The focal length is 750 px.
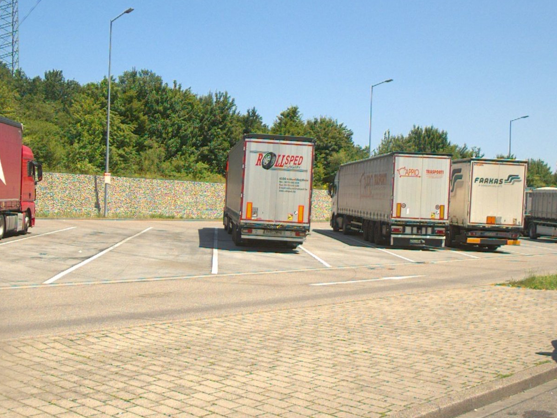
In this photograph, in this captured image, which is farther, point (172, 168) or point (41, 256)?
point (172, 168)

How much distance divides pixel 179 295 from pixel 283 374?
715 centimetres

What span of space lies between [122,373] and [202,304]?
5718mm

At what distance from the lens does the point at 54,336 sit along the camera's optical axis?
7694 millimetres

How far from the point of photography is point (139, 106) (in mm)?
55781

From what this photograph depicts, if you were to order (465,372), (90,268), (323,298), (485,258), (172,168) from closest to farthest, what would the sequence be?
(465,372), (323,298), (90,268), (485,258), (172,168)

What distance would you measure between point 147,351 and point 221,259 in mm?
15610

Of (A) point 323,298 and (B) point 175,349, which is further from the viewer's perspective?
(A) point 323,298

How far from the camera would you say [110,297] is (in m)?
12.8

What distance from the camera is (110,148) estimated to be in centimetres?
5132

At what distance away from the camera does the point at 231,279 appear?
1737cm

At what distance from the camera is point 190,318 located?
936 cm

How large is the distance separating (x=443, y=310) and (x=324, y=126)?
62192 mm

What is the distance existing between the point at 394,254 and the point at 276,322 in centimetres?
2007

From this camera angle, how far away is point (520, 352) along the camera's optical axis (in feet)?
27.0

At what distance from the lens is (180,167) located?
186 ft

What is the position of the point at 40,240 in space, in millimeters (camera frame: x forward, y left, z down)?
(26750, 8680, 1078)

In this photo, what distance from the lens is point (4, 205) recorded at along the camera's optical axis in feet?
83.7

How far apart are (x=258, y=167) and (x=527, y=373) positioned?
1988 centimetres

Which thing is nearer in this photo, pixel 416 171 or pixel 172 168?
pixel 416 171

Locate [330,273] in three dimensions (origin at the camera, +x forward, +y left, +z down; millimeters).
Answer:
(19609, -1352, 1606)

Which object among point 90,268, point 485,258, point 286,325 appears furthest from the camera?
point 485,258

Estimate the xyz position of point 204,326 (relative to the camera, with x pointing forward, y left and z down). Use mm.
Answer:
(8949, 890, 1346)
